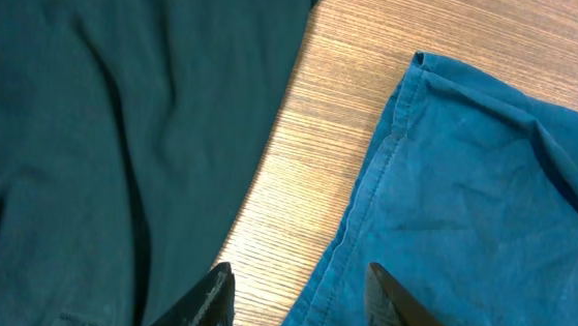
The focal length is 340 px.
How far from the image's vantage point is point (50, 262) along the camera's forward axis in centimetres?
20.6

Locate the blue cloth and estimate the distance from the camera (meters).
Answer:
(467, 201), 0.251 meters

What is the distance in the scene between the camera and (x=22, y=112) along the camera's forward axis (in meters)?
0.216

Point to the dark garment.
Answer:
(107, 128)

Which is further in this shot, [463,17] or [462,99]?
[463,17]

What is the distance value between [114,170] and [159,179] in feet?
0.092

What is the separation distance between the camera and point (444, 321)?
9.14 inches

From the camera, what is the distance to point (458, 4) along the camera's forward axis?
28.5 centimetres

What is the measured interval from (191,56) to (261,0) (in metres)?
0.070

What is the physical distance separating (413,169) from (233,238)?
14.2cm

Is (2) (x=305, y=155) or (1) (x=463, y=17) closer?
(2) (x=305, y=155)

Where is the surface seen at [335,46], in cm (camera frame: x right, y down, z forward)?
(3.7, -9.3, 26.6)

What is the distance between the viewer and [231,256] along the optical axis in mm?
228

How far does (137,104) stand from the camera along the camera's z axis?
0.229 m

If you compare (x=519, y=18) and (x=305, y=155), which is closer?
(x=305, y=155)

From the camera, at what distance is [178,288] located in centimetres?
21.5

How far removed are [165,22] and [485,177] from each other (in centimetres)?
26.6

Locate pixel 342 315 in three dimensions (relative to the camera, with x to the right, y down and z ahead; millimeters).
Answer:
(36, 103, 226)

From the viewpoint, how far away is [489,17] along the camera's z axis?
0.286m
